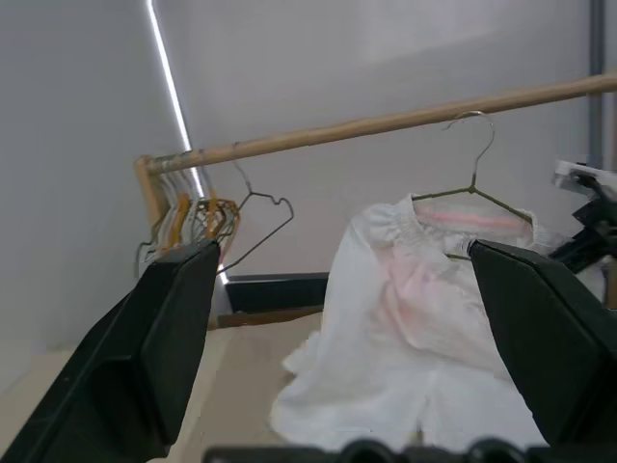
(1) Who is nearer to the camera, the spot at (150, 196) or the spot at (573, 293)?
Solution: The spot at (573, 293), by the look of it.
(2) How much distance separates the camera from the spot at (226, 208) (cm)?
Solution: 76.7cm from the camera.
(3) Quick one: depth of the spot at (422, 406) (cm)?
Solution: Looks like 40.7cm.
